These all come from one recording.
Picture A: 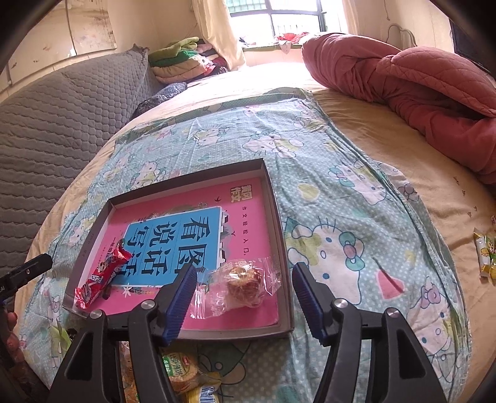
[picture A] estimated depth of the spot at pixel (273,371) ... 11.7cm.
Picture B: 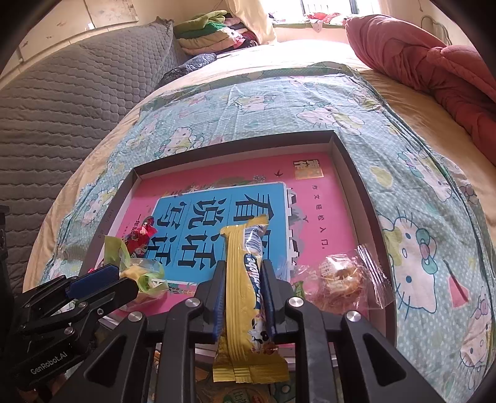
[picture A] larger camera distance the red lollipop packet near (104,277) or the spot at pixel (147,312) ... The red lollipop packet near (104,277).
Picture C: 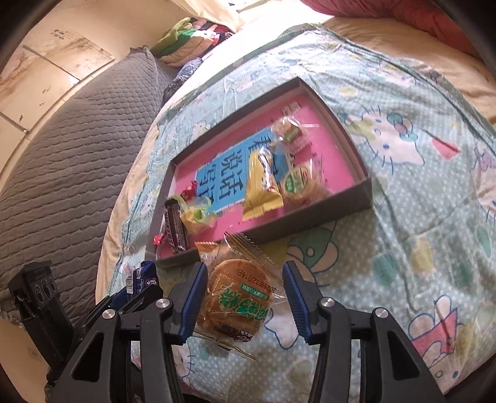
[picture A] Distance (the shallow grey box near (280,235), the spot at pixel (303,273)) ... 7.7cm.
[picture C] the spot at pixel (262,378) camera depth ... 12.1cm.
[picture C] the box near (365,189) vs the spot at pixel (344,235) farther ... The spot at pixel (344,235).
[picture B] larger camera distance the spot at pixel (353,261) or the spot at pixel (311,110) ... The spot at pixel (311,110).
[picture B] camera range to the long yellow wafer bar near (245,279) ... 9.8cm.
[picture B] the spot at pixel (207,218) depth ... 19.6cm.
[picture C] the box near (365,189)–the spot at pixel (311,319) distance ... 10.1cm.
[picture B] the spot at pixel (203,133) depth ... 31.9cm.
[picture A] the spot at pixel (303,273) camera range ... 10.0cm.
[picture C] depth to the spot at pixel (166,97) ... 98.5cm.
